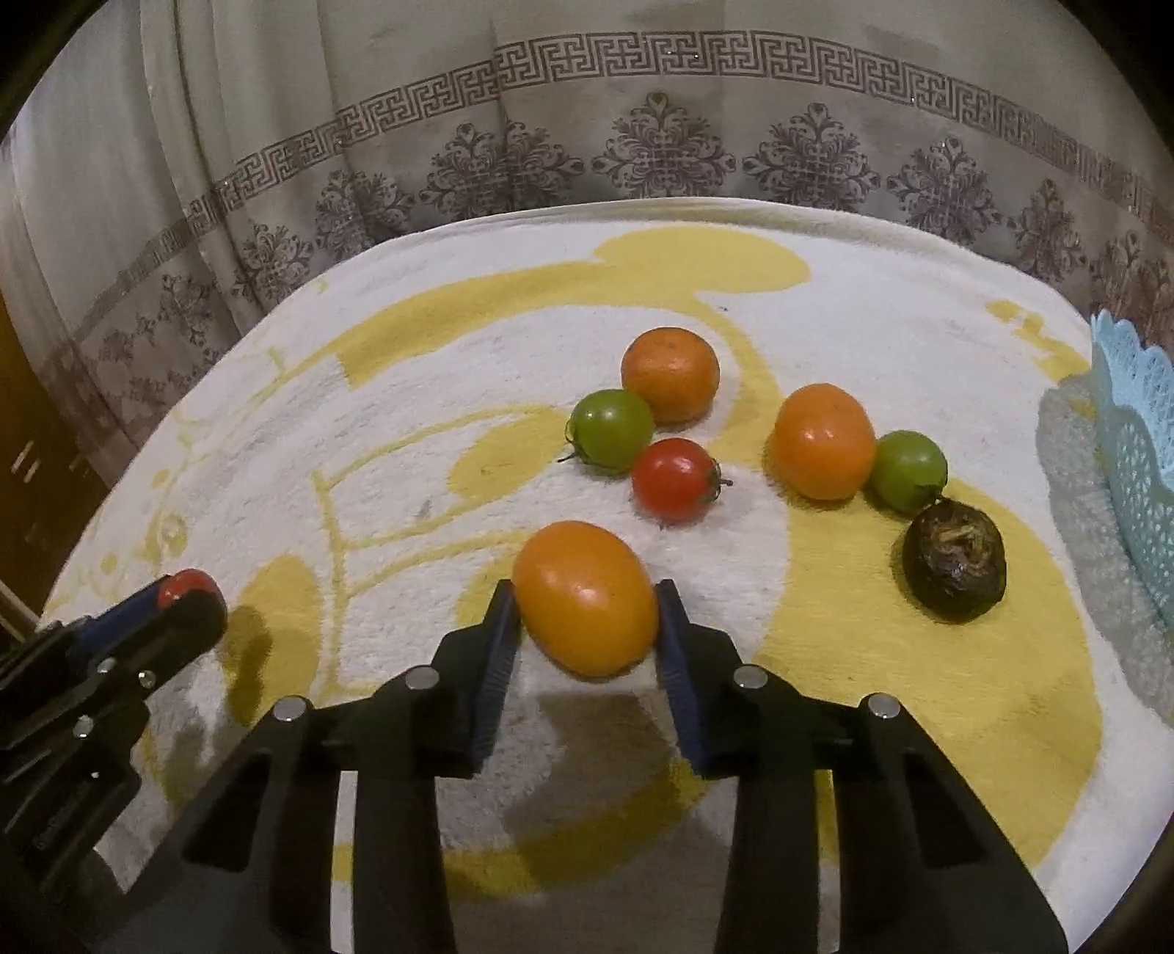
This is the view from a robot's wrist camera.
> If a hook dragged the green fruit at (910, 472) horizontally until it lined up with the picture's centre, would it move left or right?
Left.
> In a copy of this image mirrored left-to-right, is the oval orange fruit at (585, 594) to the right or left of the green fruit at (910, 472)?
Right.
